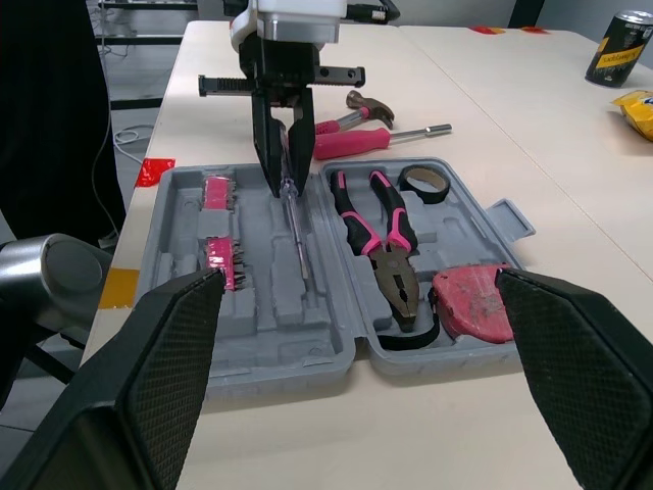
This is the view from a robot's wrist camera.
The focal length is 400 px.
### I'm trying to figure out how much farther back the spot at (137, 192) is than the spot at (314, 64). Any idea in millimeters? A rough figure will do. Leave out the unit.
59

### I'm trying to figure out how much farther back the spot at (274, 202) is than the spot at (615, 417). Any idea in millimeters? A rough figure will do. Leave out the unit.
255

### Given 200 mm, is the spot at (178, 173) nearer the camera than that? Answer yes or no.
No.

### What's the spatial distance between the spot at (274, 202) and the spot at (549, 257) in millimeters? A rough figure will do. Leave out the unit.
219

